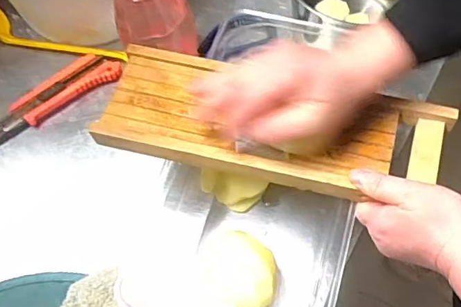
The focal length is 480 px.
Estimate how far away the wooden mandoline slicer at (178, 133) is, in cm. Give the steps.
Edges: (110, 96), (438, 161)
Actual size ≈ 29.5 cm
Apparent size = √((438 - 110)² + (161 - 96)²) = 334 px
Depth = focal length × actual size / apparent size = 480 × 29.5 / 334 = 42.4 cm
